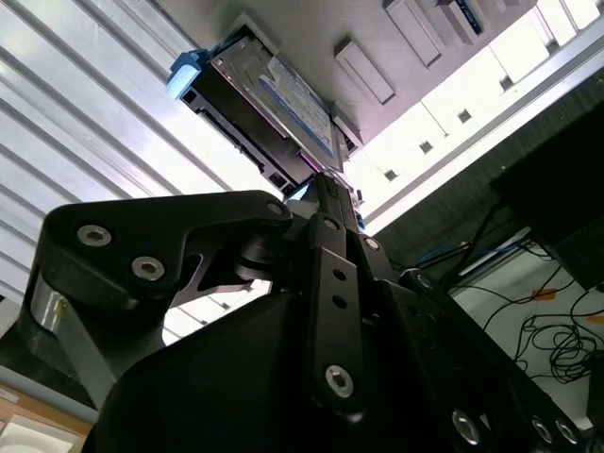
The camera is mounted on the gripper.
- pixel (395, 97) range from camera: 29.2 cm.
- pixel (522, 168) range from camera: 119.4 cm.
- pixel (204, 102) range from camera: 16.4 cm.
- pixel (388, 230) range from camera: 135.4 cm.
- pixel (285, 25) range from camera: 27.8 cm.
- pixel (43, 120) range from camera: 32.3 cm.
